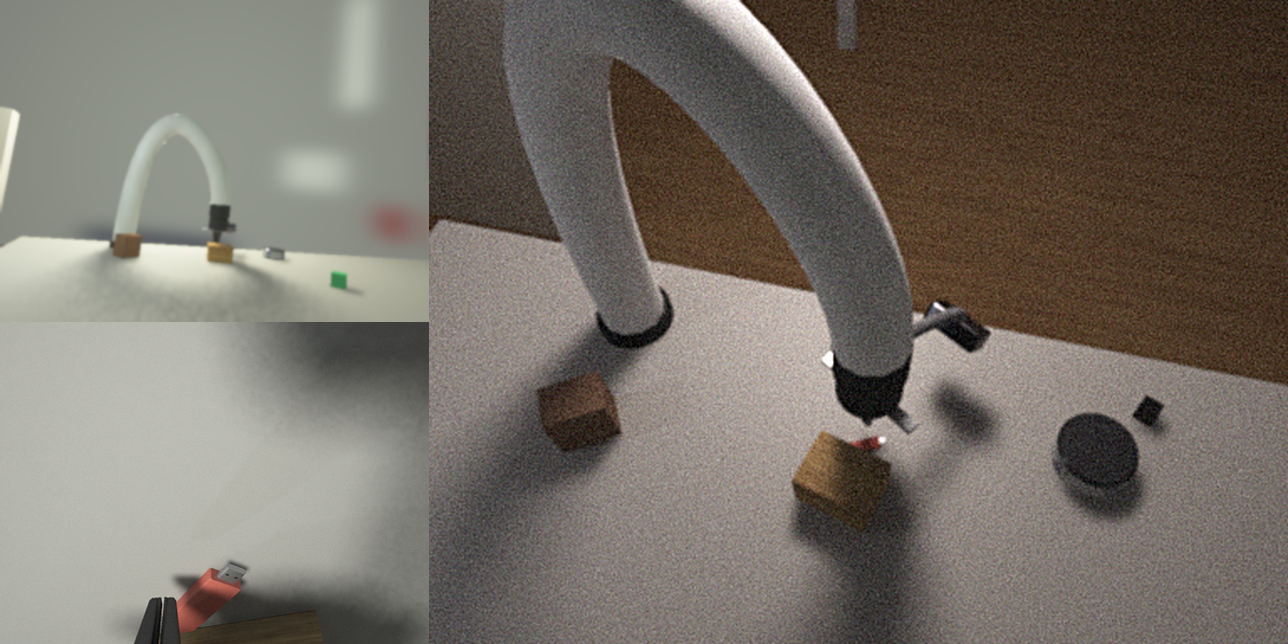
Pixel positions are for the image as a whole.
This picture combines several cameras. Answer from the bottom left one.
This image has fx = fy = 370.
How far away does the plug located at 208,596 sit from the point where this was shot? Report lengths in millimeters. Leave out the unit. 138
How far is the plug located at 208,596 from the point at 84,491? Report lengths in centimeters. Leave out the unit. 6.0
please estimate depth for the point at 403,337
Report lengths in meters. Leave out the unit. 0.081
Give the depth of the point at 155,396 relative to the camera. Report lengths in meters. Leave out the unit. 0.090
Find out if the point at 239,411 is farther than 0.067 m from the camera Yes.
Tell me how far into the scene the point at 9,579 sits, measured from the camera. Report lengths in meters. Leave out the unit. 0.139
